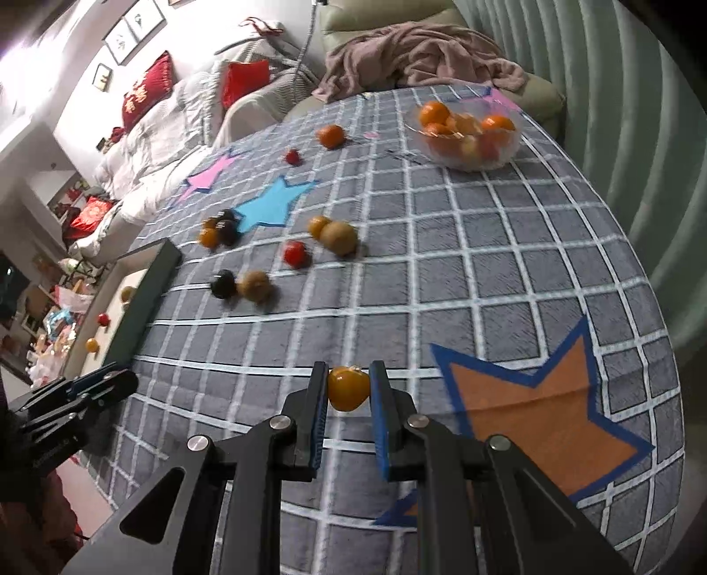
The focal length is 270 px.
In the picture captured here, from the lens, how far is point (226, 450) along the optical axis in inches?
2.60

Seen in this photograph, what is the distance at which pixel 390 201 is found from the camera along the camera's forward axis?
0.761 ft

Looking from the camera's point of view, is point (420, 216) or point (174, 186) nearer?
point (420, 216)

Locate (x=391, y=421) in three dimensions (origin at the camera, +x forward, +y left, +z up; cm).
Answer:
(7.9, -1.4, -3.7)

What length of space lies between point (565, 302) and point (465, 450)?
13.0cm

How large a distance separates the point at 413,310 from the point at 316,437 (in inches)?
4.36

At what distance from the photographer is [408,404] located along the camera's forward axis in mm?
90

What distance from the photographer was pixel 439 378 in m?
0.138

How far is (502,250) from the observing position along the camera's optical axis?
16.9cm

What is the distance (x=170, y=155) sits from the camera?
4.713 ft

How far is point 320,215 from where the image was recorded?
0.253 meters

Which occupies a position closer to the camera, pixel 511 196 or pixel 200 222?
pixel 511 196

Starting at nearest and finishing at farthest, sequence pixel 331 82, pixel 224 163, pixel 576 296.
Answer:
pixel 576 296
pixel 224 163
pixel 331 82

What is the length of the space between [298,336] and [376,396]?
0.100 meters

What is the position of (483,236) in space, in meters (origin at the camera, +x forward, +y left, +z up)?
(0.180, -0.101, 0.049)

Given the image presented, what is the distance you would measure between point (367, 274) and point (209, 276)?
17.4cm

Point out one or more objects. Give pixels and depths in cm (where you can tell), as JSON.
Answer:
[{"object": "clear bowl", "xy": [464, 133]}, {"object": "orange star", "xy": [544, 416], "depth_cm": 10.5}, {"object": "yellow-orange tomato", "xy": [348, 389], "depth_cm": 11.0}]

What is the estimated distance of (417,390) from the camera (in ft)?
0.455
